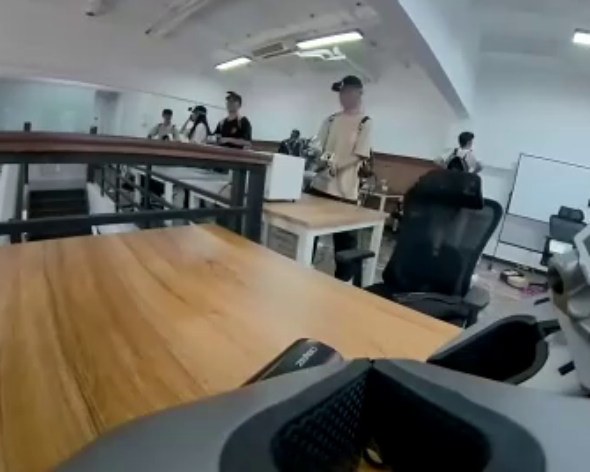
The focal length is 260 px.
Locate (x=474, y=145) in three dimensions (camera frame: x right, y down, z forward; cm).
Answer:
(260.3, -138.1, 322.8)

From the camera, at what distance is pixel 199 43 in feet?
16.263

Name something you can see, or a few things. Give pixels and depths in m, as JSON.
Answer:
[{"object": "dryer", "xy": [303, 356], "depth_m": 0.224}]

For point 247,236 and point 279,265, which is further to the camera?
point 247,236

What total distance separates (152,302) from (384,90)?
4881mm

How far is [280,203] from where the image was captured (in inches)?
59.46

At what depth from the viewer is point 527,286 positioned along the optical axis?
2406 millimetres

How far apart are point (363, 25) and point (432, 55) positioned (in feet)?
6.562

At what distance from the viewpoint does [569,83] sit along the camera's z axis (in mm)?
2095

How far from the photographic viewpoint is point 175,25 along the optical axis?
13.402ft

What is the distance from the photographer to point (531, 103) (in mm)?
2543

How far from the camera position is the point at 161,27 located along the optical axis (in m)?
4.186

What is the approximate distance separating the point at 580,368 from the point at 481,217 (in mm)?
1231

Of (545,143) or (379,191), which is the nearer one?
(545,143)

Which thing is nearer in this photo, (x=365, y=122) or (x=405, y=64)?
(x=365, y=122)

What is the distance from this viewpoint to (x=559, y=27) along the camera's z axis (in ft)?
5.238

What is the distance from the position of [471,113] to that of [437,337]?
4074 millimetres

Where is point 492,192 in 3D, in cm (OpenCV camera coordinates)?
(283.9, -64.3, 315.9)
